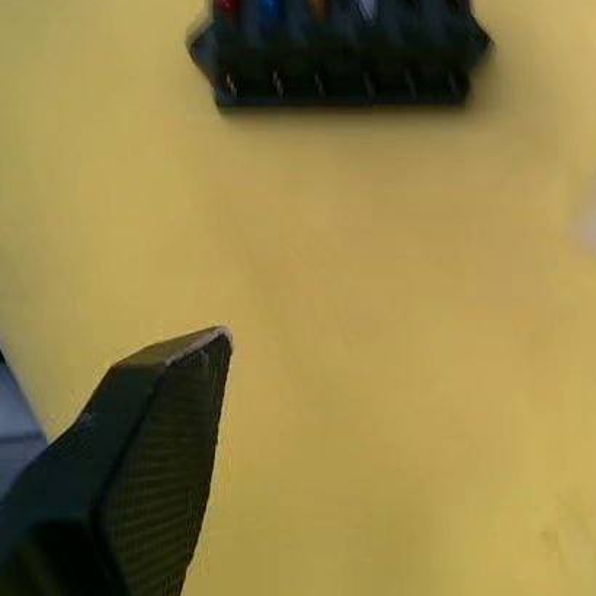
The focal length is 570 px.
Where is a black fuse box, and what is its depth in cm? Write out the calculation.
Position in the image: (305, 34)
Edge pixels: (192, 34), (486, 34)
Apparent size = 486 - 192 = 294 px
Physical size ≈ 10.0 cm
Depth = focal length · physical size / apparent size = 570 · 10.0 / 294 = 19.4 cm
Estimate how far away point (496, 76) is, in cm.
21.4
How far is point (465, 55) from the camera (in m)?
0.193
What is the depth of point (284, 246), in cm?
19.6
